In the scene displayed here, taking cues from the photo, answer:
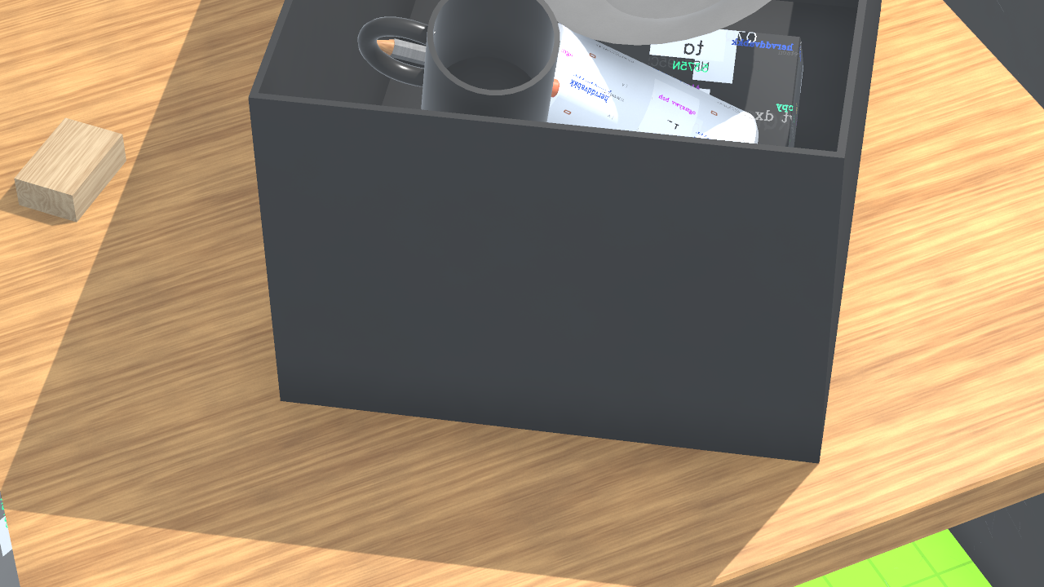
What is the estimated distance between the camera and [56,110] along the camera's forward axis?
1.785 m

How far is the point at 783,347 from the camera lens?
150.6 centimetres

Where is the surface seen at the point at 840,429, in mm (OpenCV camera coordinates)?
(175, 74, 1580)

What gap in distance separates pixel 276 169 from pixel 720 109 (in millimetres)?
273

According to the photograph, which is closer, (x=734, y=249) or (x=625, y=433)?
(x=734, y=249)

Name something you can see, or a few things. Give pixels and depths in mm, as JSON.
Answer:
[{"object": "block", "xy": [70, 169], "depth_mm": 1712}]

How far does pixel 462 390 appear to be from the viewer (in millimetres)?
1570

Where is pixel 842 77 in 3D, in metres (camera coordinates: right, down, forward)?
(0.200, -0.135, 1.792)

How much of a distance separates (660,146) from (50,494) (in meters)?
0.392

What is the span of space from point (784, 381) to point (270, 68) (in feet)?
1.038

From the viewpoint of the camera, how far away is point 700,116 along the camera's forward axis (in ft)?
5.245

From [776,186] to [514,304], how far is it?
16.8cm

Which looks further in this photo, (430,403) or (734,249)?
(430,403)

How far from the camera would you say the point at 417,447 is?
1.574 m

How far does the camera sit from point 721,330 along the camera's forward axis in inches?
59.24

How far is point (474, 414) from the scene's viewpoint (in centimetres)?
158.2

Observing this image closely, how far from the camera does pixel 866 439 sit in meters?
1.574
